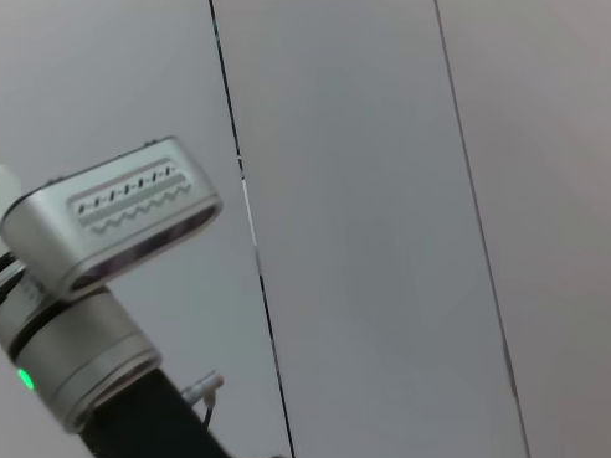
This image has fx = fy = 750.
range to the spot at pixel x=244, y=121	1041 mm
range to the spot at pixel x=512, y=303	706 mm
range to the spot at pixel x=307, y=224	950 mm
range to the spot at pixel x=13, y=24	920 mm
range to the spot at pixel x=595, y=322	638 mm
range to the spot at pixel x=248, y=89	1021 mm
